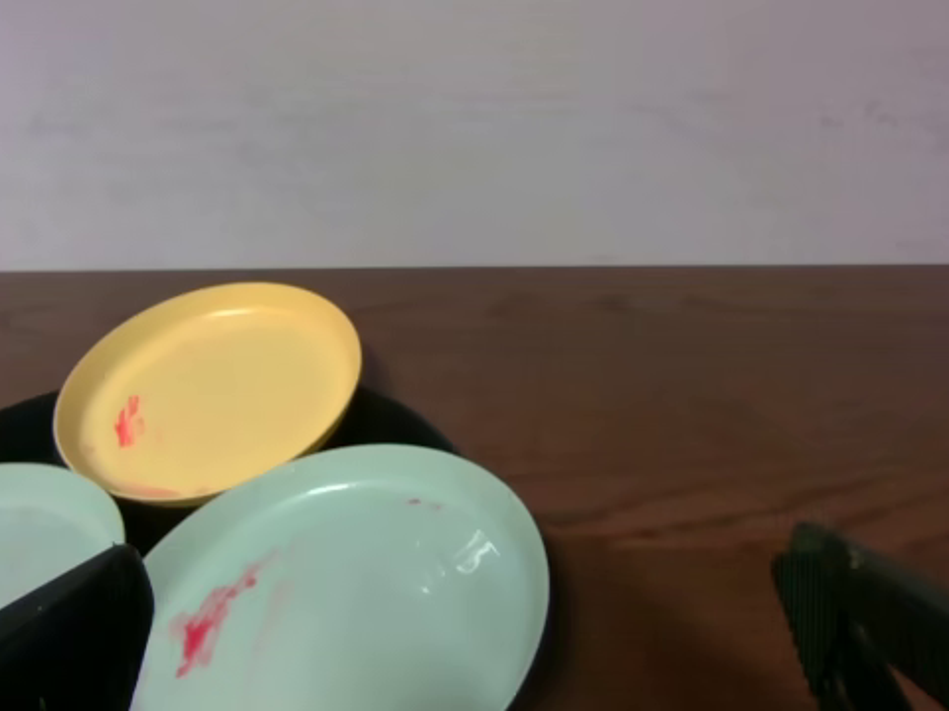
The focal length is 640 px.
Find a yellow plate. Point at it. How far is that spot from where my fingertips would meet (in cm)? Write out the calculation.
Where the fingertips would meet: pixel (445, 588), depth ≈ 9.5 cm
Yellow plate: pixel (208, 392), depth ≈ 40.4 cm
Ahead = object depth − fingertip depth = 40.4 − 9.5 = 30.9 cm
Right of the fingertips ≈ -15.0 cm
Down from the fingertips ≈ -1.0 cm
Distance = √(ahead² + right² + down²) = √(30.9² + (-15.0)² + (-1.0)²) = 34.4 cm
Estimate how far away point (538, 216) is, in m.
0.586
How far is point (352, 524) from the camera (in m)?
0.313
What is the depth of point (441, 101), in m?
0.537
